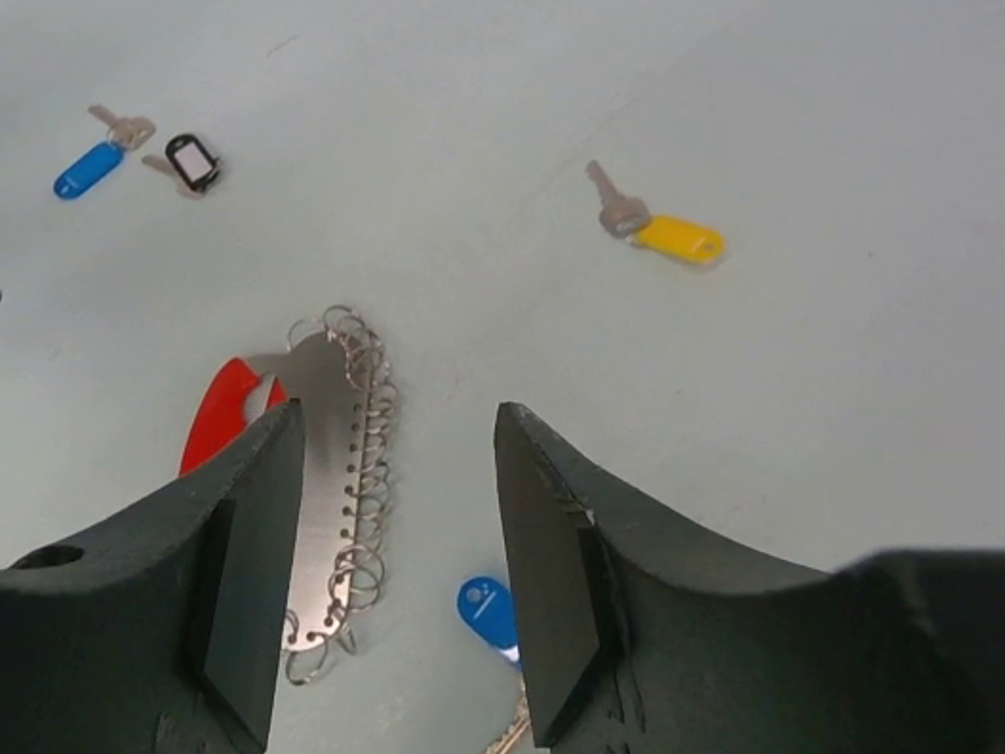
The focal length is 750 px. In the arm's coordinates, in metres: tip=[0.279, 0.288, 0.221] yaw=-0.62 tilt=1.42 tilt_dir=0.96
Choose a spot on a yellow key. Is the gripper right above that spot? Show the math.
Yellow key: at (697, 244)
Where the gripper would land: (449, 606)
Offset right in the picture ~ 0.132 m
Offset up in the picture ~ 0.165 m
Picture right, in the arm's axes = (cos(yaw), sin(yaw)) = (cos(-0.62), sin(-0.62)) = (0.814, -0.581)
Picture up, in the arm's axes = (-sin(yaw), cos(yaw)) = (0.581, 0.814)
Move = offset right * picture right + offset up * picture up = 0.132 * (0.814, -0.581) + 0.165 * (0.581, 0.814) = (0.203, 0.058) m
Target = tip + move = (0.279, 0.288) + (0.203, 0.058) = (0.482, 0.346) m
Distance to move = sqrt(0.203**2 + 0.058**2) = 0.211 m
Lined up (within 0.02 m)? 0.211 >= 0.02, so no
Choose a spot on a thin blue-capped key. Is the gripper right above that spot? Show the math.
Thin blue-capped key: at (105, 157)
Where the gripper would land: (449, 606)
Offset right in the picture ~ -0.201 m
Offset up in the picture ~ 0.262 m
Picture right, in the arm's axes = (cos(yaw), sin(yaw)) = (cos(-0.62), sin(-0.62)) = (0.814, -0.581)
Picture up, in the arm's axes = (-sin(yaw), cos(yaw)) = (0.581, 0.814)
Move = offset right * picture right + offset up * picture up = -0.201 * (0.814, -0.581) + 0.262 * (0.581, 0.814) = (-0.011, 0.330) m
Target = tip + move = (0.279, 0.288) + (-0.011, 0.330) = (0.268, 0.618) m
Distance to move = sqrt((-0.011)**2 + 0.330**2) = 0.330 m
Lined up (within 0.02 m)? 0.330 >= 0.02, so no
